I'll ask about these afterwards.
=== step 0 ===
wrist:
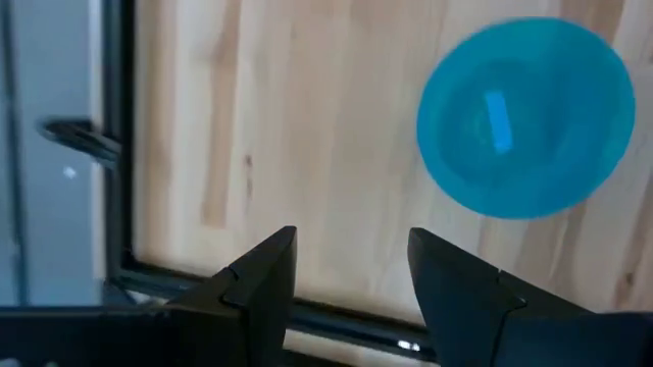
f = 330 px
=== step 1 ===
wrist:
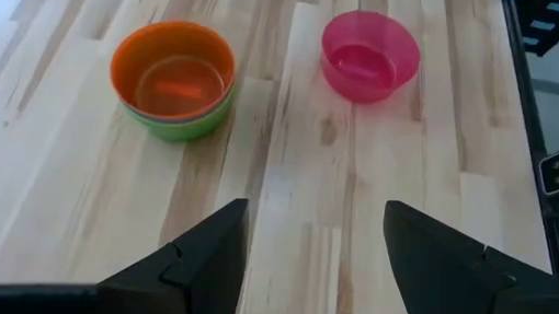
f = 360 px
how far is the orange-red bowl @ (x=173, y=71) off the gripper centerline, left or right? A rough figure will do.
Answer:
Something like 14 cm left.
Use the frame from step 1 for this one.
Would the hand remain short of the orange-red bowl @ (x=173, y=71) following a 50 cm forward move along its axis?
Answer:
no
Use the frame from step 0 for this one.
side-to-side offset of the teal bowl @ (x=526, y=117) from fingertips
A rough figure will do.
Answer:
13 cm right, more or less.
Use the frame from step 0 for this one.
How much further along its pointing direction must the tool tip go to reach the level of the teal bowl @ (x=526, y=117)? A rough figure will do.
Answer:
The teal bowl @ (x=526, y=117): 14 cm.
